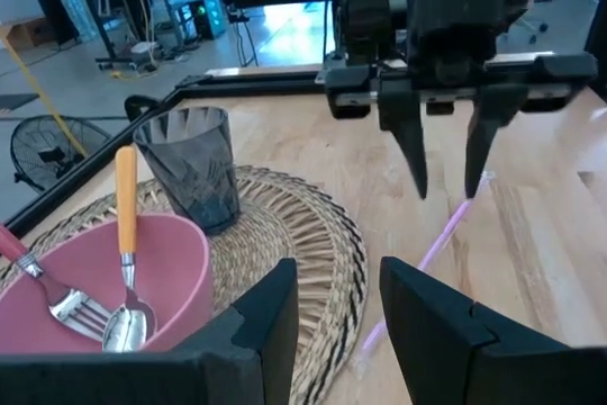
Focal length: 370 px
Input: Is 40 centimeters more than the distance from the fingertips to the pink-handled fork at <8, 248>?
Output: yep
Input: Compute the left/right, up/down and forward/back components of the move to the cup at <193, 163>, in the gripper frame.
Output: left by 11.0 centimeters; down by 2.2 centimeters; forward by 22.7 centimeters
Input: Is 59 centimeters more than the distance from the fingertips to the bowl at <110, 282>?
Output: yep
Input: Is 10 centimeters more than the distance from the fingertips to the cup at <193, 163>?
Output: nope
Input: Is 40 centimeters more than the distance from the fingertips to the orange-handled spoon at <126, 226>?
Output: yep
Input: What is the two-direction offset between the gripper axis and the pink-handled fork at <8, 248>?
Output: left by 22.4 centimeters; down by 6.3 centimeters
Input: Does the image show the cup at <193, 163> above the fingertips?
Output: yep
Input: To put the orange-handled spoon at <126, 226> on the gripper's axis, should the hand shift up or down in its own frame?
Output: down
